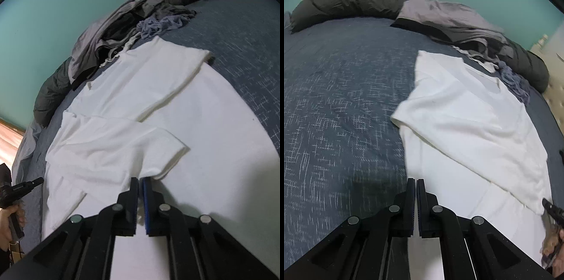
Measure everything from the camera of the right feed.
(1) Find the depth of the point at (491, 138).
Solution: ~209 mm
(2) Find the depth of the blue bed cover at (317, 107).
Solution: ~130 mm
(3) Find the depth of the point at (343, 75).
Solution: ~171 mm
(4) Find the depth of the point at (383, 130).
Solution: ~150 mm
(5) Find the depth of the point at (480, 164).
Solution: ~177 mm
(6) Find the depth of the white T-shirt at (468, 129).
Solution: ~191 mm
